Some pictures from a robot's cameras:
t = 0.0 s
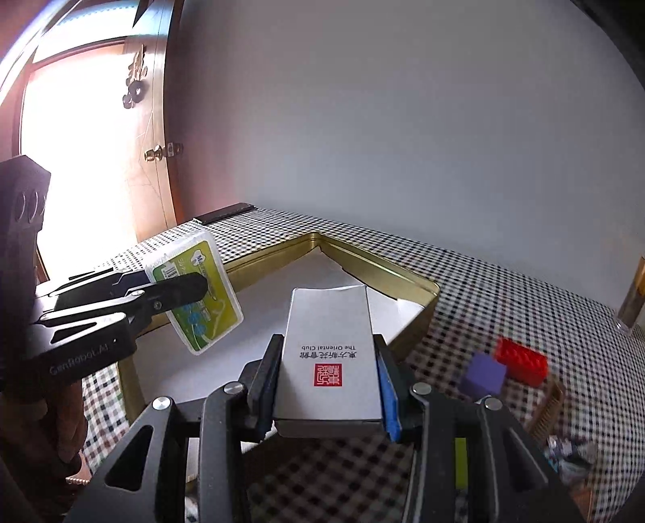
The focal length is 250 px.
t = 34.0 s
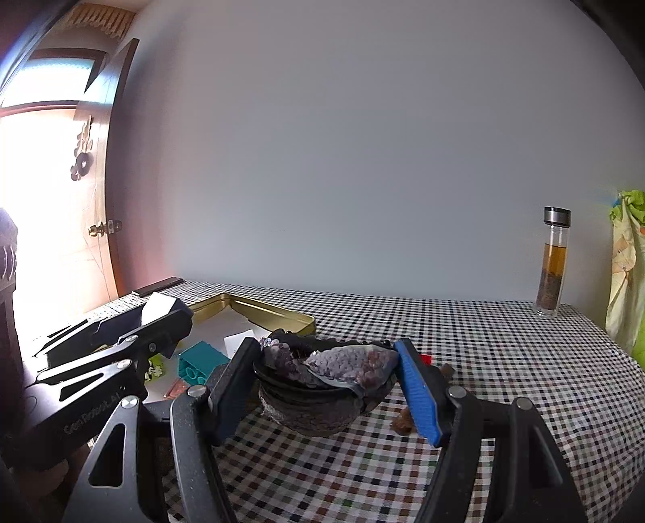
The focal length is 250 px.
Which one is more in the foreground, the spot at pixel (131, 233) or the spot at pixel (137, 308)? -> The spot at pixel (137, 308)
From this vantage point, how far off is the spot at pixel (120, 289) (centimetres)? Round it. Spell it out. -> Seventy-six centimetres
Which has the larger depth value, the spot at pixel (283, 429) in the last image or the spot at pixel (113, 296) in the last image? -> The spot at pixel (113, 296) in the last image
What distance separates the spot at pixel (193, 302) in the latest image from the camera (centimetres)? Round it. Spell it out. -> Fifty centimetres
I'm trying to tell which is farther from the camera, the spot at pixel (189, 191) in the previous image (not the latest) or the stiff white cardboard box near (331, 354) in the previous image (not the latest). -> The spot at pixel (189, 191) in the previous image (not the latest)
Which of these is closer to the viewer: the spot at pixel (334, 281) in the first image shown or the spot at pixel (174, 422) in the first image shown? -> The spot at pixel (174, 422) in the first image shown
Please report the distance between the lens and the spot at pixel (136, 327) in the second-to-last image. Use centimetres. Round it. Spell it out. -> Twelve centimetres
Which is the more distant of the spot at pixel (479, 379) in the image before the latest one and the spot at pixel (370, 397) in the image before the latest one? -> The spot at pixel (479, 379) in the image before the latest one
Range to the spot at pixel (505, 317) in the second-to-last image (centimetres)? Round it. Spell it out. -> Twenty-six centimetres
